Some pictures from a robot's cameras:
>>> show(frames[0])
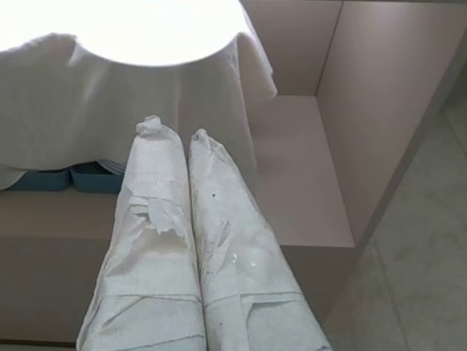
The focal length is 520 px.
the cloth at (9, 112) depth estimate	676 mm
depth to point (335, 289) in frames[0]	894 mm
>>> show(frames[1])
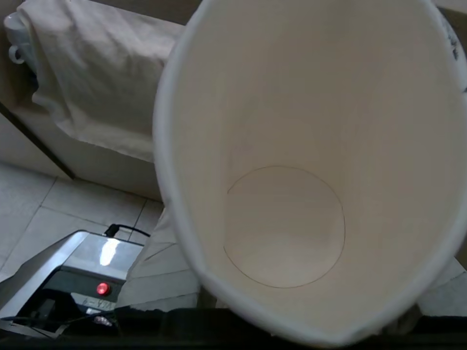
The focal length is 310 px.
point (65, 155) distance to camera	942 mm
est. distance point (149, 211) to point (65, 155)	312 mm
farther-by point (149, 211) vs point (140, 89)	418 mm
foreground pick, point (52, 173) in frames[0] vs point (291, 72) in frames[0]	point (52, 173) in frames[0]
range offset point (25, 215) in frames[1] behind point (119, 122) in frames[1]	347 mm
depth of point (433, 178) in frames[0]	1479 mm
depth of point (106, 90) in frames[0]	656 mm
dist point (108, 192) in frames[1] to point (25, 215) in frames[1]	273 mm
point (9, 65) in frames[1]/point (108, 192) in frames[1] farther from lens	point (108, 192) in frames[1]
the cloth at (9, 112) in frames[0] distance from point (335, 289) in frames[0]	586 mm
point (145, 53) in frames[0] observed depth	647 mm
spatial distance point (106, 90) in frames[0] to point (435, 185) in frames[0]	1067 mm
